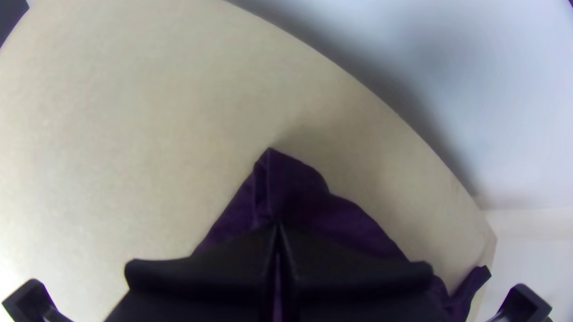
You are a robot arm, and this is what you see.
extra depth of the point at [201, 34] over the point at [150, 218] - 3 centimetres
estimated depth of the point at [326, 116] - 18 centimetres
direct distance the point at [118, 202]–the point at [287, 93] - 14 centimetres
the point at [94, 104] depth value - 10 centimetres
